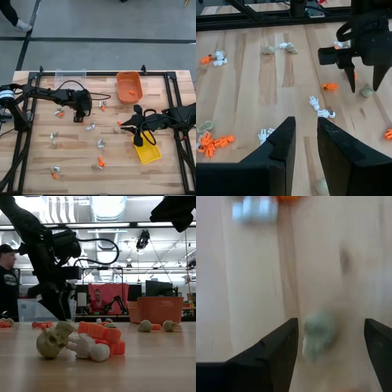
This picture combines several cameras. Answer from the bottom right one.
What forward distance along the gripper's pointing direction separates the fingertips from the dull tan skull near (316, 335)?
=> 1.1 centimeters
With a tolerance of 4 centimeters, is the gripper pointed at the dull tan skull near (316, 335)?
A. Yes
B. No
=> A
